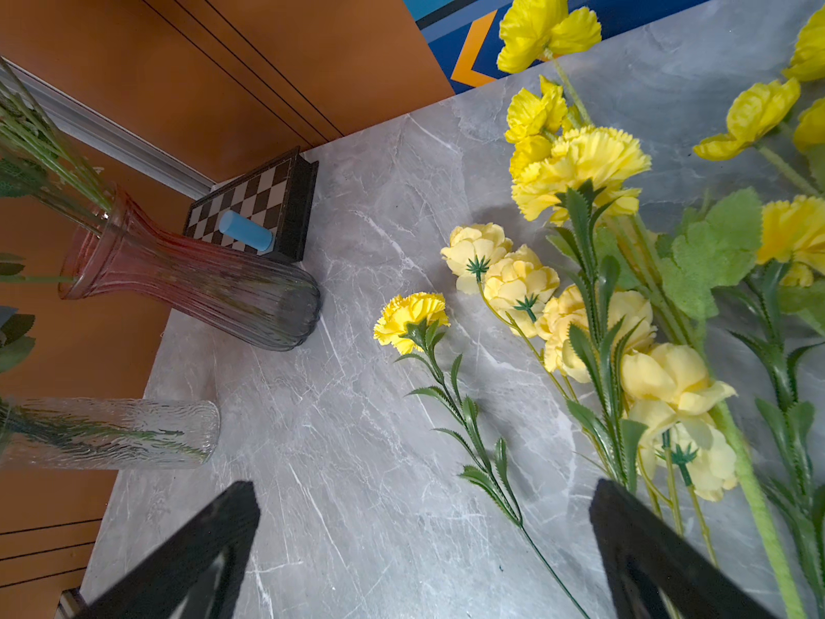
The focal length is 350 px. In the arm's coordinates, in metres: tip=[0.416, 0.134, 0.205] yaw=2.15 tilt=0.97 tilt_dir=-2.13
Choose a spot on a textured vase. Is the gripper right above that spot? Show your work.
Textured vase: at (250, 295)
Going straight down, the gripper lands at: (568, 472)
Offset right in the picture ~ -0.279 m
Offset up in the picture ~ 0.154 m
Picture right, in the arm's axes = (cos(yaw), sin(yaw)) = (cos(2.15), sin(2.15)) = (-0.547, 0.837)
Picture up, in the arm's axes = (-sin(yaw), cos(yaw)) = (-0.837, -0.547)
Move = offset right * picture right + offset up * picture up = -0.279 * (-0.547, 0.837) + 0.154 * (-0.837, -0.547) = (0.024, -0.318) m
Goal = tip + move = (0.416, 0.134) + (0.024, -0.318) = (0.440, -0.184) m
Distance to move = sqrt(0.024**2 + (-0.318)**2) = 0.319 m
Lined up (within 0.02 m)? 0.319 >= 0.02, so no
